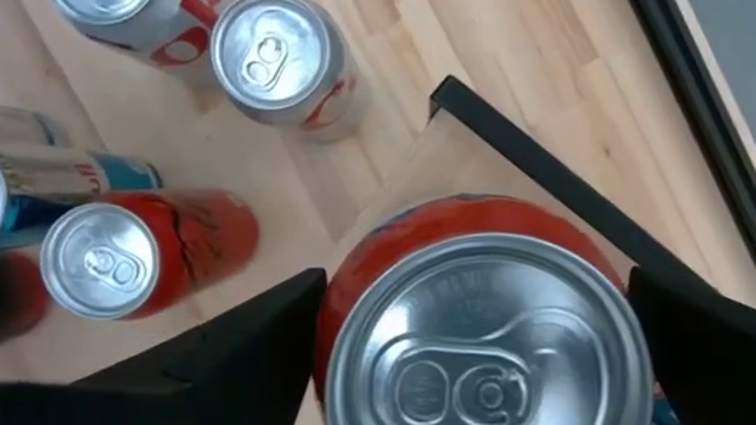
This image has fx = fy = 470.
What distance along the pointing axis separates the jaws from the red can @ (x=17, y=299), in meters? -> 0.168 meters.
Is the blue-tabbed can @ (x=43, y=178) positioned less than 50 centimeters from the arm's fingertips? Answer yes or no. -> Yes.
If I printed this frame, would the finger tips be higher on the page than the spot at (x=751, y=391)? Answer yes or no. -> Yes.
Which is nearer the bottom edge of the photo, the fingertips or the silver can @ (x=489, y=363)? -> The silver can @ (x=489, y=363).
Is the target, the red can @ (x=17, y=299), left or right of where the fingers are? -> Left.
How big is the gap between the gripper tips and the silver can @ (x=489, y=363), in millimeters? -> 32 millimeters.
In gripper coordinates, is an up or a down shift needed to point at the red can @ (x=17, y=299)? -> Down.
